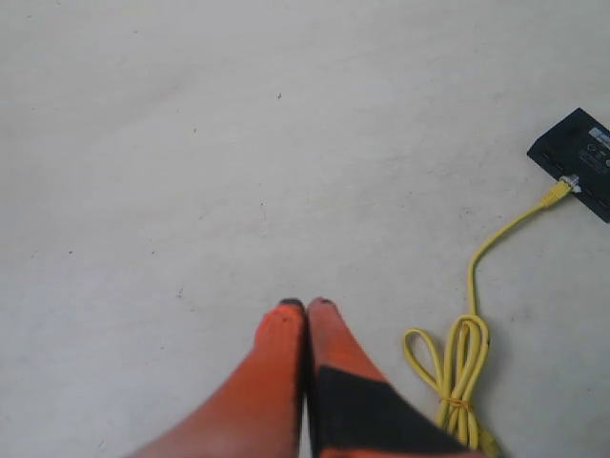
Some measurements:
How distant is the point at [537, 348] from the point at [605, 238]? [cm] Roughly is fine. 11 cm
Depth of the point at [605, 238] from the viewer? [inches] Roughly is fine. 15 in
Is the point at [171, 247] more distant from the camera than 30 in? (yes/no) no
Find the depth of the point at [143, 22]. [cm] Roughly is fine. 48 cm
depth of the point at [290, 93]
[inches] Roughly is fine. 17 in
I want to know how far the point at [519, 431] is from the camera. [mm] 312 mm
